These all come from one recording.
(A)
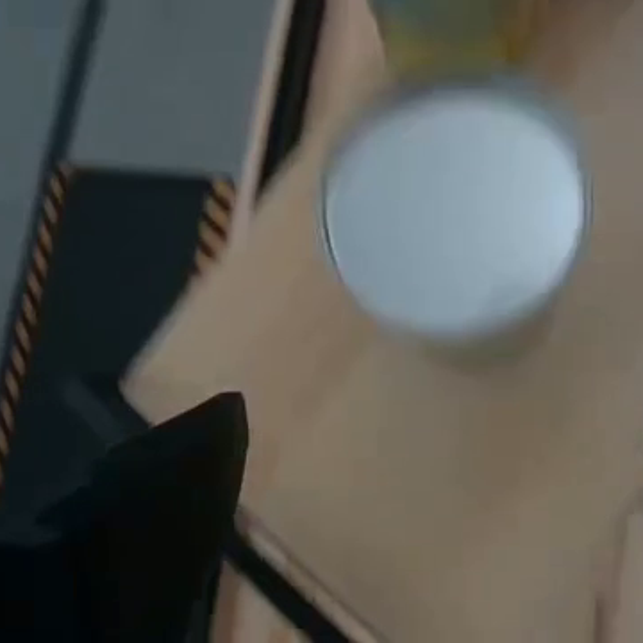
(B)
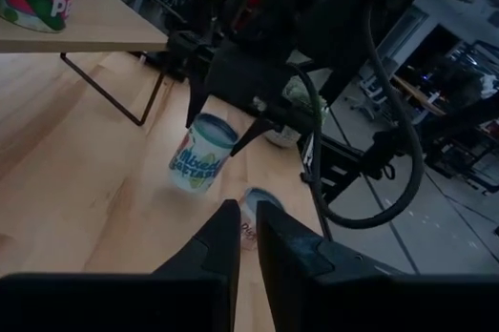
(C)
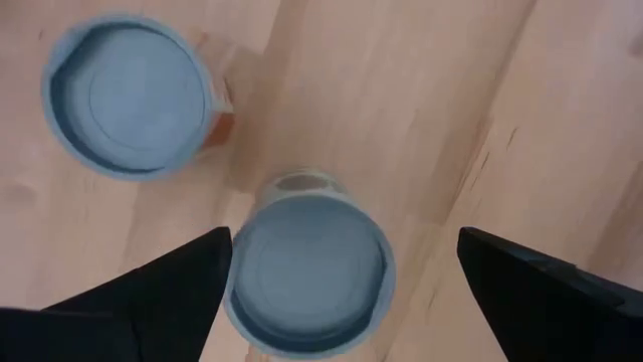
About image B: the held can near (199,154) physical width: 2.2 inches.
